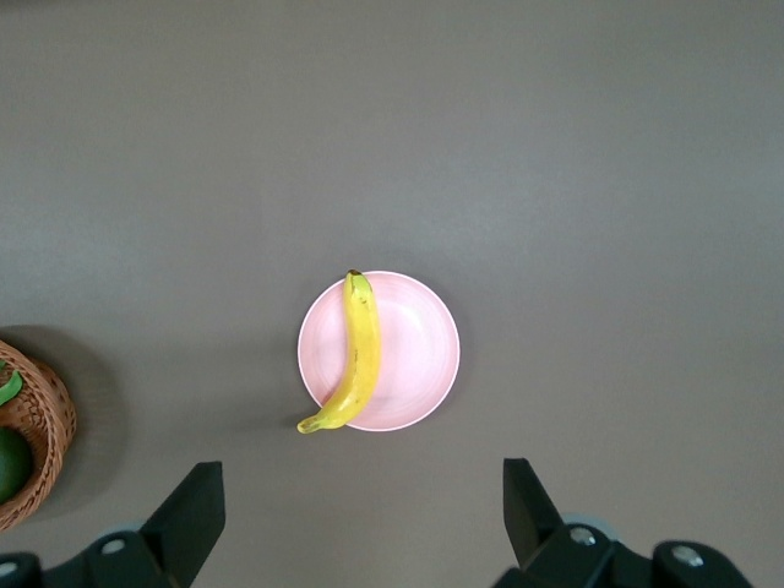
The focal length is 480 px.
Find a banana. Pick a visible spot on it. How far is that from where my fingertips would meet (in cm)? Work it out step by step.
Where the fingertips would meet: at (363, 468), depth: about 16.4 cm
Banana: at (352, 395), depth: about 55.2 cm
Forward = object depth - fingertip depth = 55.2 - 16.4 = 38.8 cm
Right of the fingertips: about -3.9 cm
Down from the fingertips: about 5.6 cm
Straight-line distance = sqrt(forward^2 + right^2 + down^2) = sqrt(38.8^2 + (-3.9)^2 + 5.6^2) = 39.4 cm
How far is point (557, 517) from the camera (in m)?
0.11
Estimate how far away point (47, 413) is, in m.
0.53
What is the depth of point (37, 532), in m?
0.61
